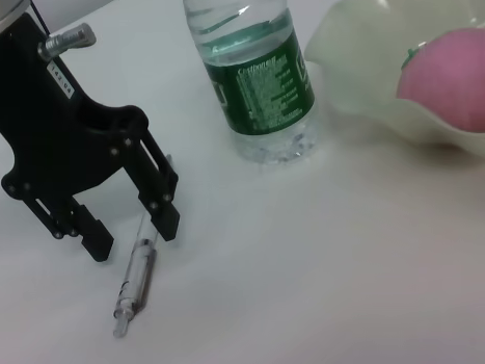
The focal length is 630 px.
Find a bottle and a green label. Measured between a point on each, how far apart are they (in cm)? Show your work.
Bottle: pixel (237, 11), depth: about 35.7 cm
Green label: pixel (264, 94), depth: about 37.7 cm
Difference across the image: about 5.0 cm
Depth difference = 37.7 - 35.7 = 2.0 cm
Straight-line distance = sqrt(difference across the image^2 + depth difference^2) = sqrt(5.0^2 + 2.0^2) = 5.4 cm
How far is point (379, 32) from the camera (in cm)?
43.4
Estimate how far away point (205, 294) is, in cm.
34.6
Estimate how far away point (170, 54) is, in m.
0.608
